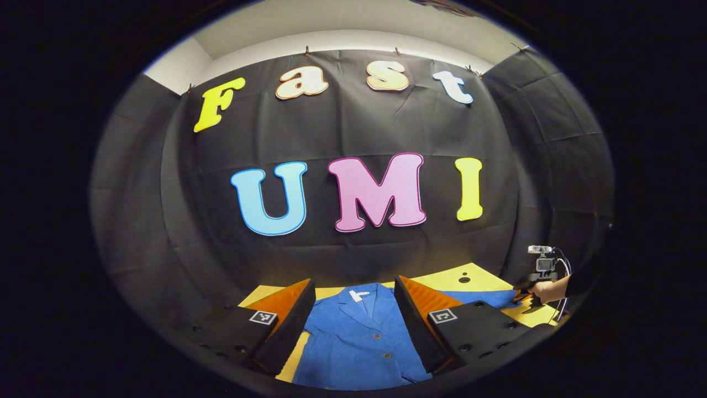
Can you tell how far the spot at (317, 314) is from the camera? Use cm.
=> 46.8 centimeters.
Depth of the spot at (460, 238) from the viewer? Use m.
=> 0.680 meters.
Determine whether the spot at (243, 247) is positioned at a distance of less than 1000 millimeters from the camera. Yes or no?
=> Yes.
